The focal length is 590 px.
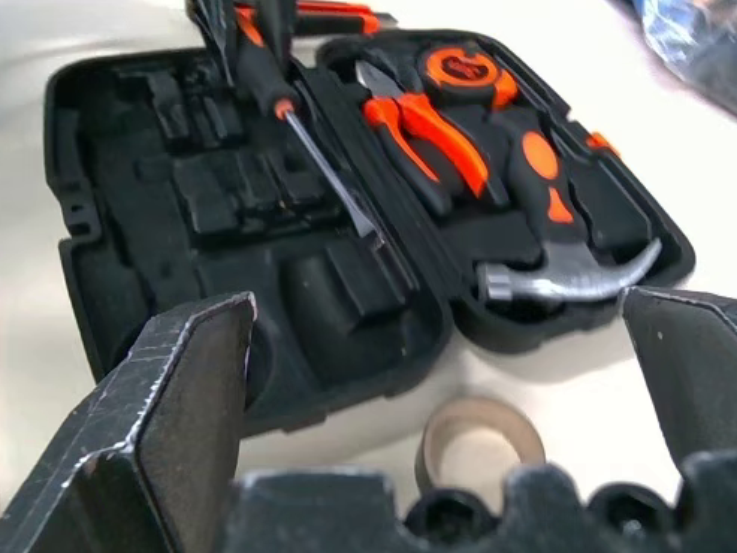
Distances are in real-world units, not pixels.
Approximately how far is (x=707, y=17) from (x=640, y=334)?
1.346 ft

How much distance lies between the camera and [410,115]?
33.3cm

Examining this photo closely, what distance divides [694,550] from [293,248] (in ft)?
0.760

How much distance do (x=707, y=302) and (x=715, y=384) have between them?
0.011m

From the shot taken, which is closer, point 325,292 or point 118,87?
point 325,292

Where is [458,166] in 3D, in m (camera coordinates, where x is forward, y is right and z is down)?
(0.315, 0.048, -0.059)

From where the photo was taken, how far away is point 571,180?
31.1 centimetres

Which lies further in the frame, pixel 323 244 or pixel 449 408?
pixel 323 244

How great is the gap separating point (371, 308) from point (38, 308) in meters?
0.135

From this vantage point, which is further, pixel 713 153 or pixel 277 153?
pixel 713 153

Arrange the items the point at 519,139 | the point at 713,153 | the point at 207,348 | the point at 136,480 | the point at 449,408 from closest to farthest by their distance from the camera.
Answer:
1. the point at 136,480
2. the point at 207,348
3. the point at 449,408
4. the point at 519,139
5. the point at 713,153

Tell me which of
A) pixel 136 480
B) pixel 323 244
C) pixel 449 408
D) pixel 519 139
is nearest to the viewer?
pixel 136 480

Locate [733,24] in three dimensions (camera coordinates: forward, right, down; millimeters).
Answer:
(402, 256, -177)

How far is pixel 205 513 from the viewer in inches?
2.74

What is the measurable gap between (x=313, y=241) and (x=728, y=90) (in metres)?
0.343

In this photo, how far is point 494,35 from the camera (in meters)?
0.466

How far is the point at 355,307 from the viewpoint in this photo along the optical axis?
0.246 meters

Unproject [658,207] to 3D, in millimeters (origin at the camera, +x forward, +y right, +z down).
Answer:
(303, 152, -37)

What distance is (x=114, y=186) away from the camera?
11.27 inches

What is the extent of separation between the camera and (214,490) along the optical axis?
2.89 inches

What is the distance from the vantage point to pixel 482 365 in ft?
0.813

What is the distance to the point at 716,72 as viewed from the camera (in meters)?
0.414

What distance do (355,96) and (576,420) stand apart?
0.213 m
